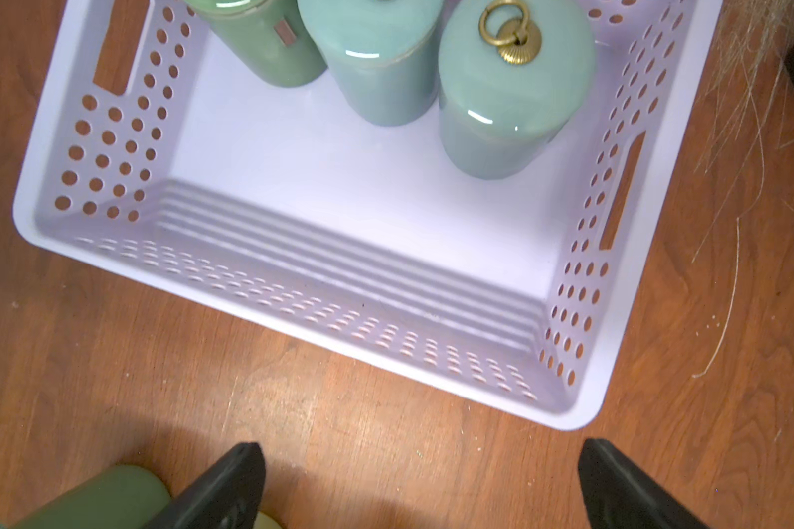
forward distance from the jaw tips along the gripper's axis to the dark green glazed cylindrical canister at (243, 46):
7in
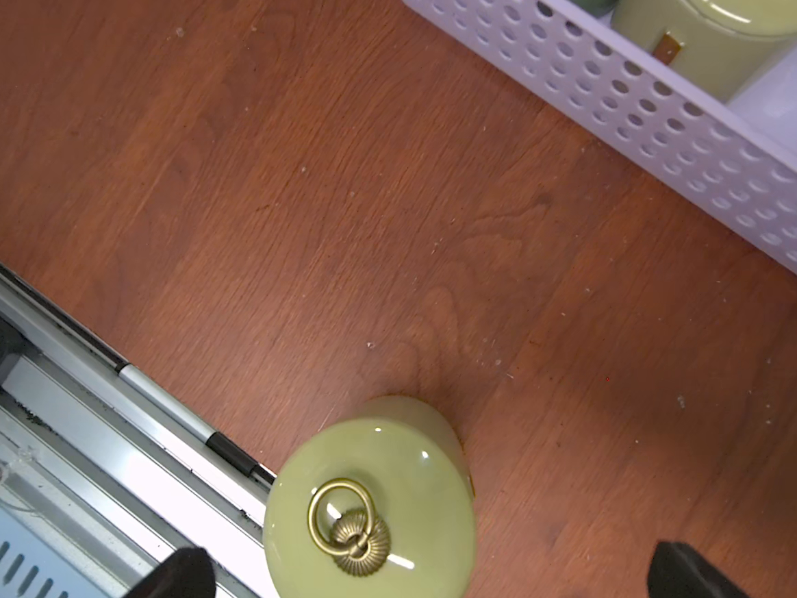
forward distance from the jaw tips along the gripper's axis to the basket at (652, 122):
6in
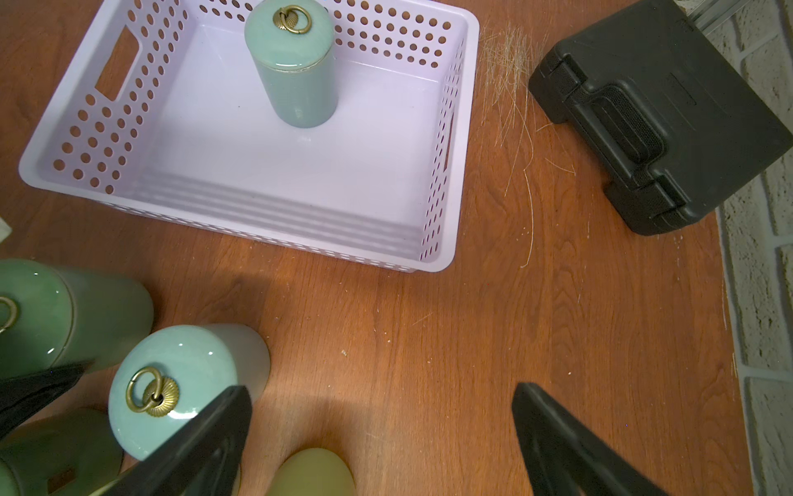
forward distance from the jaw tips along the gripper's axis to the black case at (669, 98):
11in
